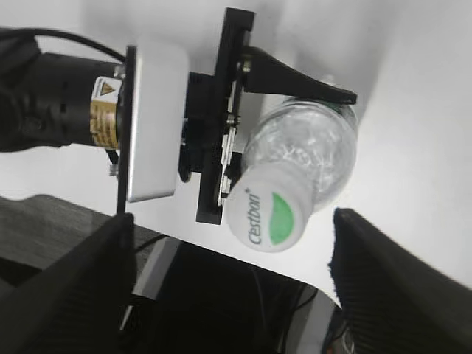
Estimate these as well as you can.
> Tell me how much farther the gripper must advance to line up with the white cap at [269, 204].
Around 1.7cm to go.
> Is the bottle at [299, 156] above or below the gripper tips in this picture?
The bottle at [299, 156] appears above the gripper tips in the picture.
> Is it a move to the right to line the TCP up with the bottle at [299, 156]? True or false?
true
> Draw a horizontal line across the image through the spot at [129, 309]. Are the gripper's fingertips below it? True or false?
False.
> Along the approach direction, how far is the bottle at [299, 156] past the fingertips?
Looks like 6.1cm.
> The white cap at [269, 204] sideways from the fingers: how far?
Something like 1.4cm to the right.
